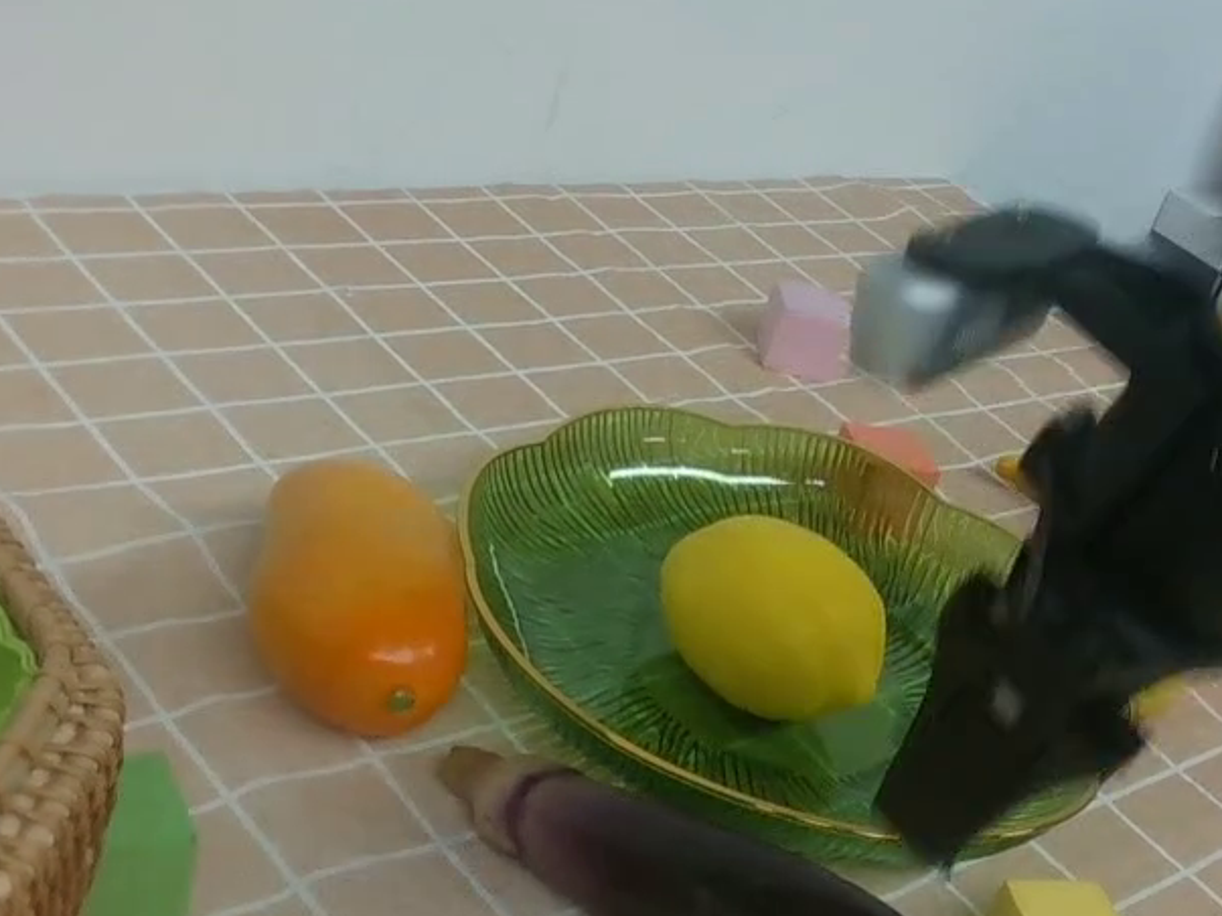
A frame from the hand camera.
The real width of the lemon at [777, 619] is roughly 80 mm.
